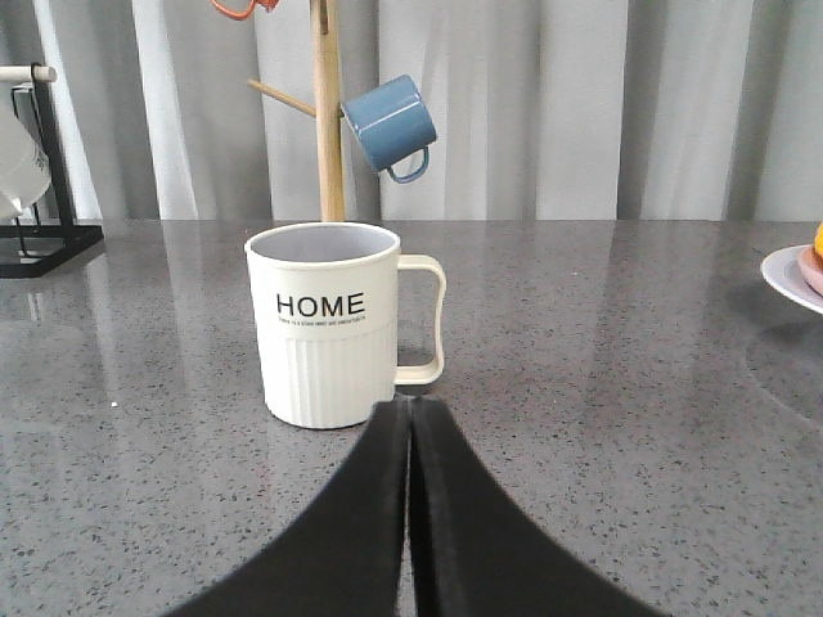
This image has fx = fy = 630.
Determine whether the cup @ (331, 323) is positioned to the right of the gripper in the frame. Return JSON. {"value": false}
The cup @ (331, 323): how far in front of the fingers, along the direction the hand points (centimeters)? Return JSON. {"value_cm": 19.4}
